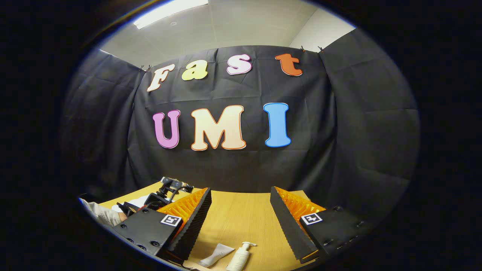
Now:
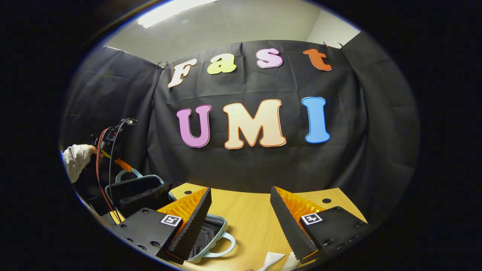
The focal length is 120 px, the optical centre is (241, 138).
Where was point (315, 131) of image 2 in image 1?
[275, 135]
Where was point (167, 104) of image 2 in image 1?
[145, 107]
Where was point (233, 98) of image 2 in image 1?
[201, 103]
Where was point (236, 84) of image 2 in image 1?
[205, 91]
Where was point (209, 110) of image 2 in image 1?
[178, 114]
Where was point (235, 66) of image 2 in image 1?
[206, 73]
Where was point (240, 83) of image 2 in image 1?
[209, 89]
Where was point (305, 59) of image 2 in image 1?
[276, 64]
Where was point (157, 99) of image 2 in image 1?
[138, 101]
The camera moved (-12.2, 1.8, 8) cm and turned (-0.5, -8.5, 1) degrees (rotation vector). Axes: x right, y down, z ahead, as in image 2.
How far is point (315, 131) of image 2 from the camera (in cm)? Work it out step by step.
Same point in image 1: (275, 135)
Lens distortion: too large to triangulate
Depth: about 64.3 cm
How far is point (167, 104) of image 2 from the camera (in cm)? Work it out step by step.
Same point in image 1: (145, 107)
Lens distortion: too large to triangulate
Depth: about 85.2 cm
